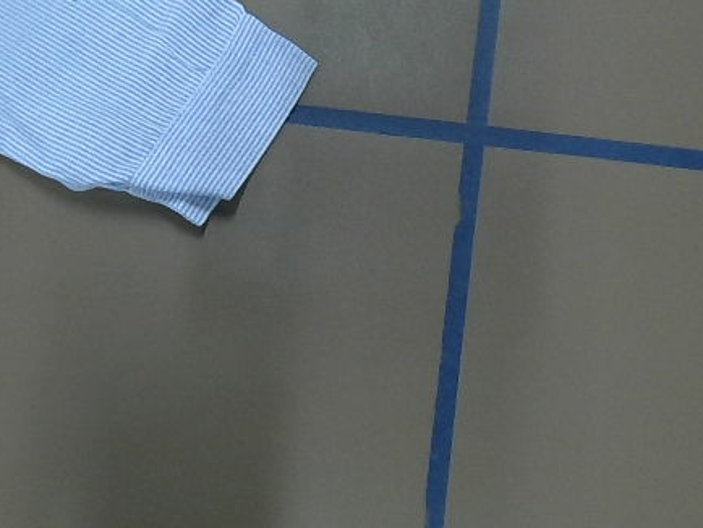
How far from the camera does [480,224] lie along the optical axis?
0.371m

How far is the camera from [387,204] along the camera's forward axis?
0.370 m

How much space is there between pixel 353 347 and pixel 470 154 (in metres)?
0.111

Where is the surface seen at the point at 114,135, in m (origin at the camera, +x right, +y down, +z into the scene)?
(-0.116, -0.063, 0.365)

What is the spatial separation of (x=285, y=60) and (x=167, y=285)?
12.6cm

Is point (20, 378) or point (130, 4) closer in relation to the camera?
point (20, 378)

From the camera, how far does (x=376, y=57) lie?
0.380 m

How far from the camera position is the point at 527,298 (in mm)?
367

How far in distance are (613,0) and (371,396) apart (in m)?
0.230

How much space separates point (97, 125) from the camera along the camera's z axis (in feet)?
1.203

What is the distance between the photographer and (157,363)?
356mm

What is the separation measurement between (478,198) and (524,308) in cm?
5.8

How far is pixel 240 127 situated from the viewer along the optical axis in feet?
1.218

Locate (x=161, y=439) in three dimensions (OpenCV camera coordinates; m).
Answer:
(-0.091, 0.084, 0.351)

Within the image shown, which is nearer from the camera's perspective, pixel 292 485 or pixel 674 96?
pixel 292 485

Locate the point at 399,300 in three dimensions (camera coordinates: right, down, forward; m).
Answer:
(0.023, 0.018, 0.364)

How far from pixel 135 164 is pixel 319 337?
4.81 inches

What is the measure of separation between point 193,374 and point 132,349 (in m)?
0.033

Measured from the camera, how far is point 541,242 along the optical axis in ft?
1.216

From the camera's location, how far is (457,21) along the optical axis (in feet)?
1.259

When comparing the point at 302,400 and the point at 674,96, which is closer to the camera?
the point at 302,400
